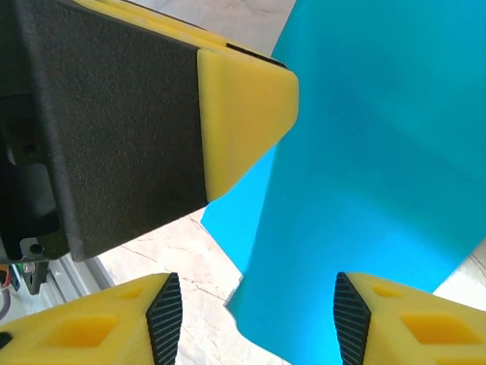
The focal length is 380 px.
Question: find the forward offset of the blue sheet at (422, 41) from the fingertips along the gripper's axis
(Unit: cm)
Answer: 5 centimeters.

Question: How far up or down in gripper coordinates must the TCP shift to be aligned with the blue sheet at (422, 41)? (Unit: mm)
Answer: 52 millimeters up.

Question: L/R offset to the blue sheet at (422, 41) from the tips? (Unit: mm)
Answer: 49 millimeters to the right.

